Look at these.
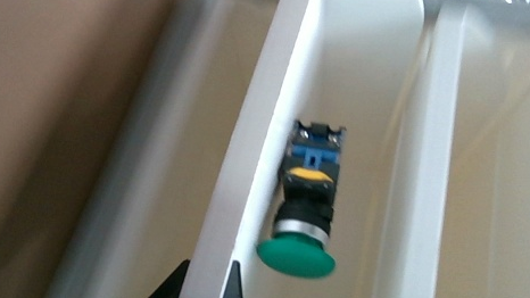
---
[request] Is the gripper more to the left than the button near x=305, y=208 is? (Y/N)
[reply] Y
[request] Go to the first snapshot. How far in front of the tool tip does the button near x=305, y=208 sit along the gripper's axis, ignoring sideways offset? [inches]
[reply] Around 1.5 inches
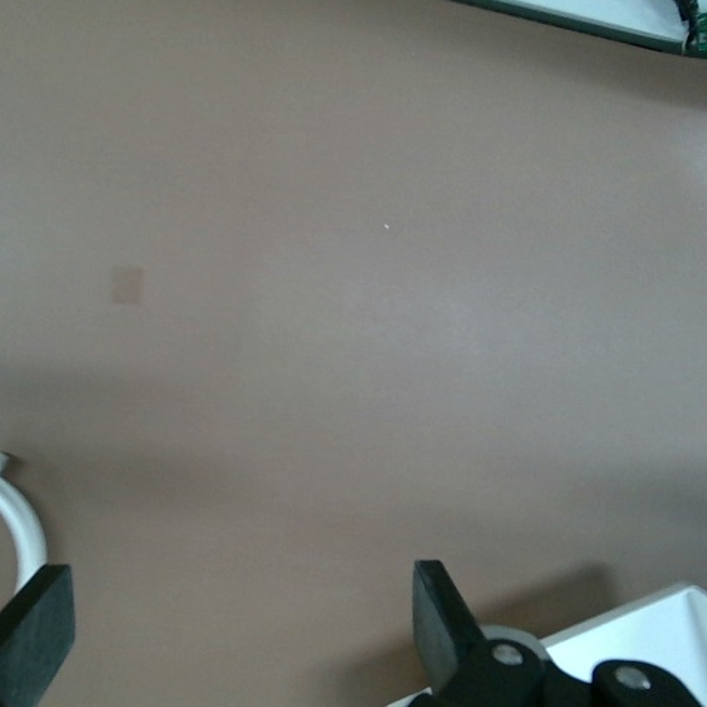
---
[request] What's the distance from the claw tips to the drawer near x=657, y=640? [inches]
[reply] Around 16.7 inches
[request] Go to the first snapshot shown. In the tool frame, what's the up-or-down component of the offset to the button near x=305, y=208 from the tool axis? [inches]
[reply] 0.7 inches up
